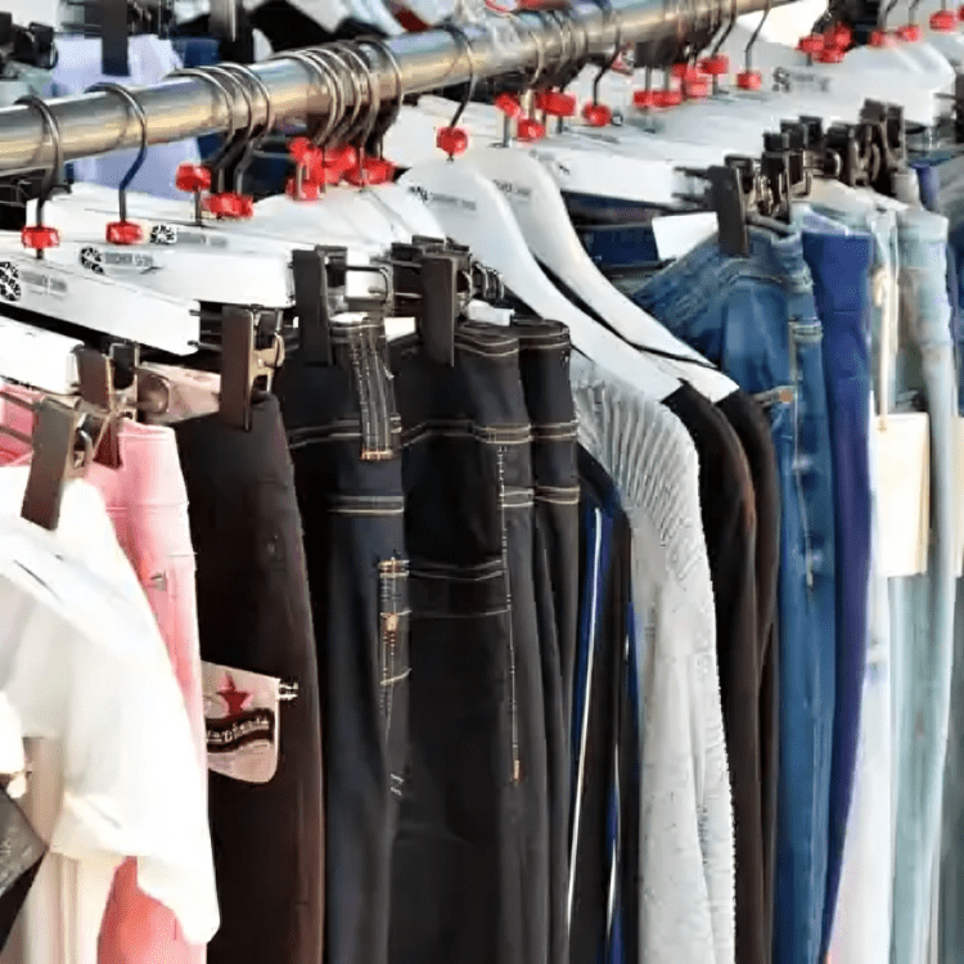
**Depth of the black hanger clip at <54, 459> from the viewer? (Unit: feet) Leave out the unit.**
4.9

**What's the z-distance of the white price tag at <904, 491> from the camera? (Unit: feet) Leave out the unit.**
7.0

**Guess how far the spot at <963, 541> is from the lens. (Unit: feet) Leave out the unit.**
7.3

